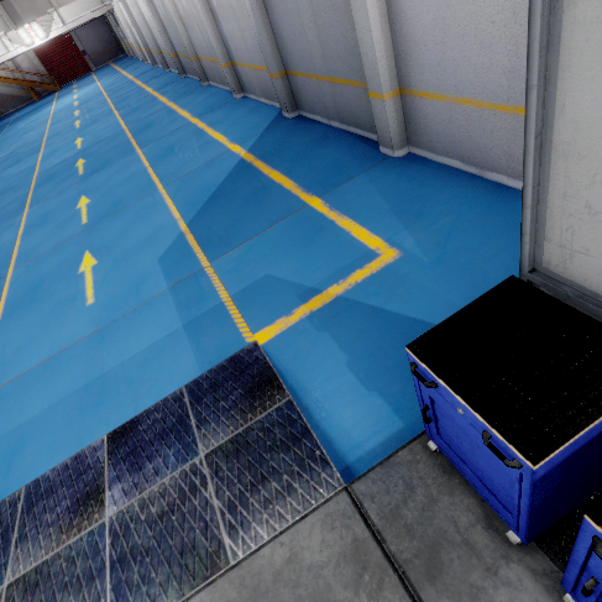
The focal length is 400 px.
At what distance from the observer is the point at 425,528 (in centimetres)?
286

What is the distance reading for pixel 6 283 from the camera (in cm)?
805

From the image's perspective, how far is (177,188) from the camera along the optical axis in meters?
8.68

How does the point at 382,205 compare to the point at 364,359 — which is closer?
the point at 364,359

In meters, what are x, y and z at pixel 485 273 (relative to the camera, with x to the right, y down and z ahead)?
(1.94, -0.32, 4.41)

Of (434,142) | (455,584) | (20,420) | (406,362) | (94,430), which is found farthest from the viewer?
(434,142)

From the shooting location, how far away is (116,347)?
5.43 metres

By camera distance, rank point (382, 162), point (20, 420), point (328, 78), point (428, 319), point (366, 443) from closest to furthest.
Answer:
point (366, 443)
point (428, 319)
point (20, 420)
point (382, 162)
point (328, 78)

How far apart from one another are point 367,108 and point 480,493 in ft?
20.3

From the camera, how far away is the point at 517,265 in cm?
437

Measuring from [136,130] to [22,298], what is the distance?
29.5ft

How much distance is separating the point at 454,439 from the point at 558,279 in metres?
1.16

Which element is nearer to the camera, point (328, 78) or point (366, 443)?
point (366, 443)

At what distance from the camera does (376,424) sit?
3.65 meters

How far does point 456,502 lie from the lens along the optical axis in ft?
9.56

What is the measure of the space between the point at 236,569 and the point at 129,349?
3.26 m

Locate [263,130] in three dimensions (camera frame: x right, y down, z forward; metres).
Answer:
(-0.94, -4.29, 9.48)

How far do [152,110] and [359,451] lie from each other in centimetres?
1617

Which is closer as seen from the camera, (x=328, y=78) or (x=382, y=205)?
(x=382, y=205)

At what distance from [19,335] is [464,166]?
7.62 m

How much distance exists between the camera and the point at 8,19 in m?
32.0

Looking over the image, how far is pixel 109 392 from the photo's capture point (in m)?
4.89

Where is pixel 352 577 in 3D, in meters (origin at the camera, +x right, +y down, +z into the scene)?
(0.32, 1.78, 2.79)
